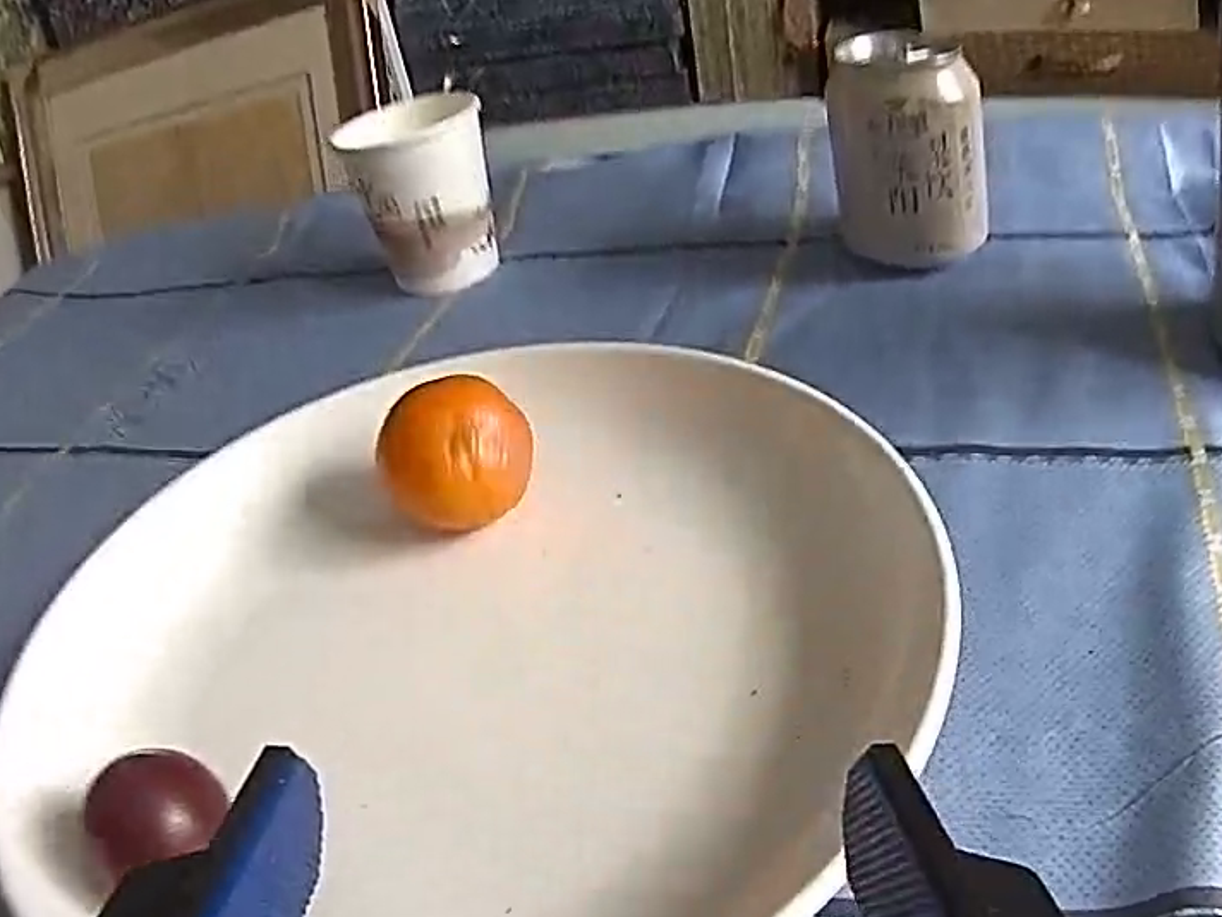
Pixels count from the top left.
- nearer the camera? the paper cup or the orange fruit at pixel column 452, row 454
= orange fruit
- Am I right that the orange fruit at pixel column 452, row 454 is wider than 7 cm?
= No
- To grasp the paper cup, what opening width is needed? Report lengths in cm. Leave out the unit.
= 5.9
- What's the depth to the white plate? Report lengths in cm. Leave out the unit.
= 26.4
